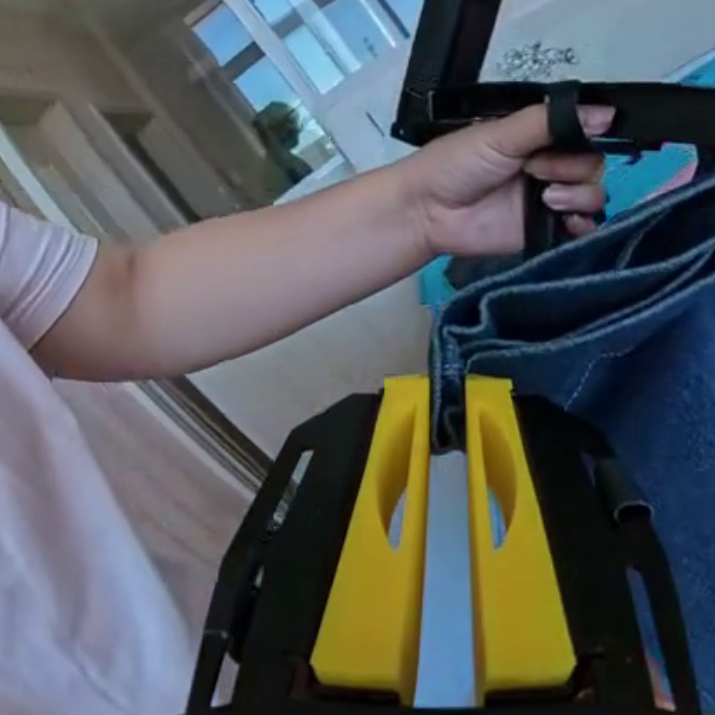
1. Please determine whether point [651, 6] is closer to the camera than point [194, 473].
yes
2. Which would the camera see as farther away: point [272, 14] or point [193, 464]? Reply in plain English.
Out of point [272, 14] and point [193, 464], the one further from the camera is point [193, 464].
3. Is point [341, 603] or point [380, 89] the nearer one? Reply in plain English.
Out of point [341, 603] and point [380, 89], closest to the camera is point [341, 603].
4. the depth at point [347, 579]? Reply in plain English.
In this image, the depth of point [347, 579] is roughly 71 mm.
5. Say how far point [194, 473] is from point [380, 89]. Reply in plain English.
The actual distance between point [194, 473] and point [380, 89] is close to 1329 mm.
